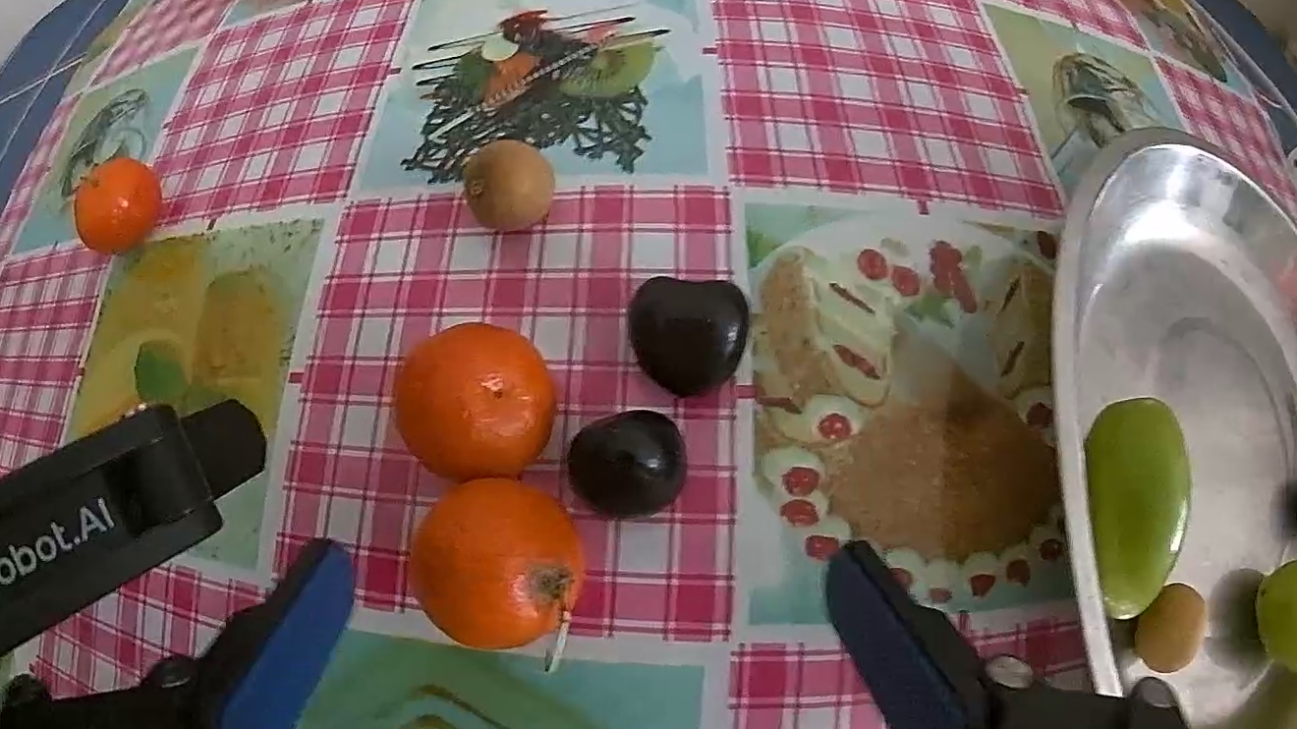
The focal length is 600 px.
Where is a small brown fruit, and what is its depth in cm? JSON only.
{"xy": [508, 183], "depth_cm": 14.8}
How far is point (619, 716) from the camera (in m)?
0.123
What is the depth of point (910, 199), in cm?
15.6
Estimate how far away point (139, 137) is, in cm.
21.7
